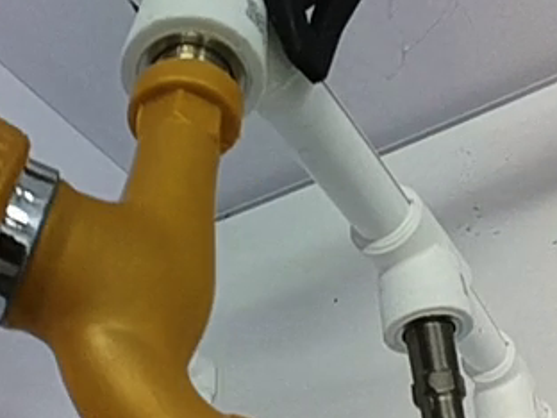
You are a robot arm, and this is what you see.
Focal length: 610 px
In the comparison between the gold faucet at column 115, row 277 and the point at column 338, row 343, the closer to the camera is the gold faucet at column 115, row 277.
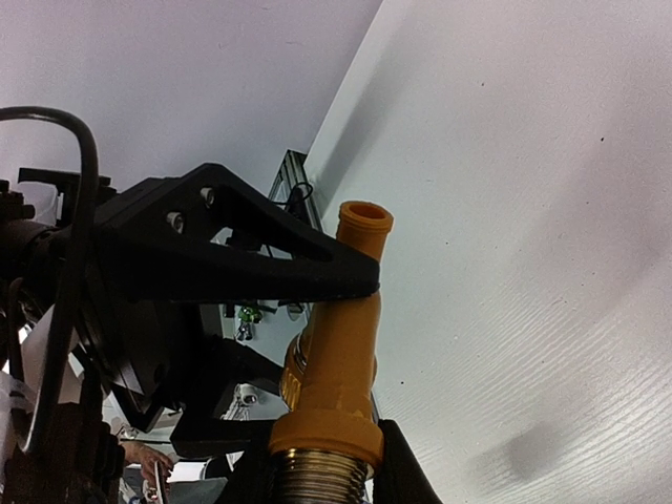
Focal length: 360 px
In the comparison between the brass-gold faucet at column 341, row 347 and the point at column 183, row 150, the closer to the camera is the brass-gold faucet at column 341, row 347.
